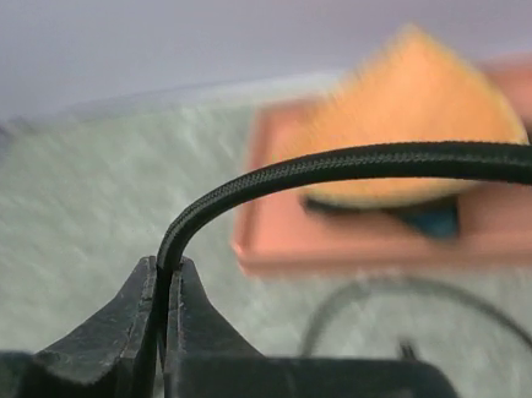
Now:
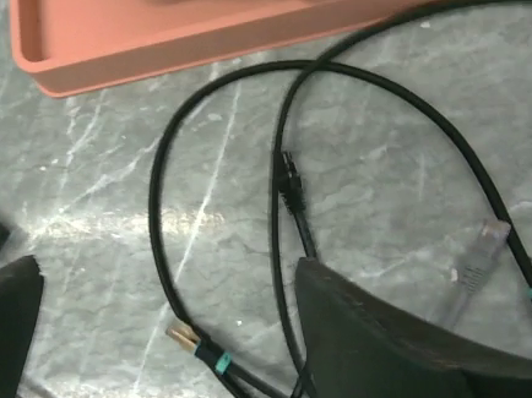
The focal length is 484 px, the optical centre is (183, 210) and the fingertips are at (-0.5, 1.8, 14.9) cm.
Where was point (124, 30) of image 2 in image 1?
[304, 241]
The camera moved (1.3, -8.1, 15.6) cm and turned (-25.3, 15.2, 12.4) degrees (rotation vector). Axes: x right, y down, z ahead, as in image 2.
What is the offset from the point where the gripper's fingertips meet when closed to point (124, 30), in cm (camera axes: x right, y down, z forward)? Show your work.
In image 1: (304, 241)
Lens distortion: small
Corrected for the turn = (304, 241) rotated by (25.3, -15.2, -12.4) degrees = (156, 6)
Disparity in x = 156 − 124 = 32 px
Pixels from centre = 156 − 183 = -27 px
Depth = (focal length × move right − pixels from centre × move ahead) ÷ disparity = (484 × 1.3 − (-27) × 15.6) ÷ 32 = (629.2 − (-421.2)) ÷ 32 = 1050.4 ÷ 32 = 32.8 cm
Right of the camera = (x − centre x) × depth ÷ focal length = (124 − 183) × 32.8 ÷ 484 = -4.0 cm
Down from the camera = (y − centre y) × depth ÷ focal length = (30 − 210) × 32.8 ÷ 484 = -12.2 cm
Offset = (right, down, depth) − fingertips = (-4.0, -12.2, 32.8) − (-0.5, 1.8, 14.9) = (-3.5, -14.0, 17.9) cm
Would the fingertips close on that exact spot? no
